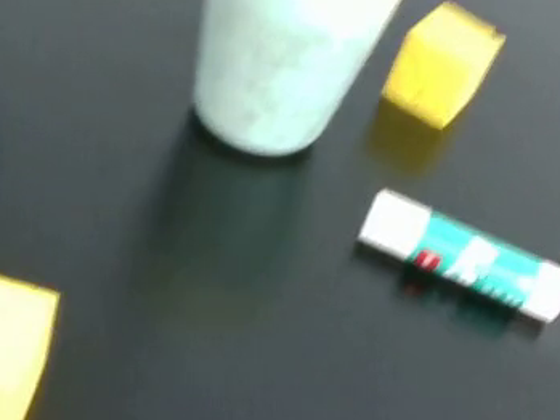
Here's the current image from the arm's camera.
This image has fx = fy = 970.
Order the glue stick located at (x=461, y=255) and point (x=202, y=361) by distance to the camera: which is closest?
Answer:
Point (x=202, y=361)
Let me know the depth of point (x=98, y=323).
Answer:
Approximately 29.8 centimetres
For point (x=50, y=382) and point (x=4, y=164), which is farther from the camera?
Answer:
Point (x=4, y=164)
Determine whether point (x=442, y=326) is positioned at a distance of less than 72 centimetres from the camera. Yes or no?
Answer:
Yes
